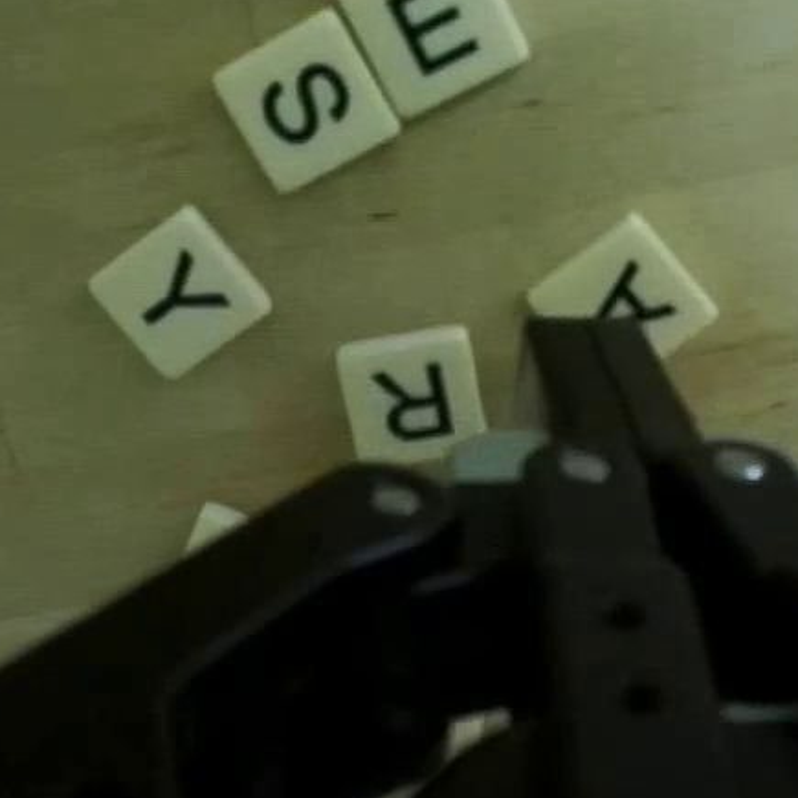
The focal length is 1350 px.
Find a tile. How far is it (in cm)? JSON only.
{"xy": [180, 292], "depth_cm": 18.5}
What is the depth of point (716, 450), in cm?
12.9
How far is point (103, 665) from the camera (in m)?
0.097
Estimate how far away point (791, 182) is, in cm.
17.8
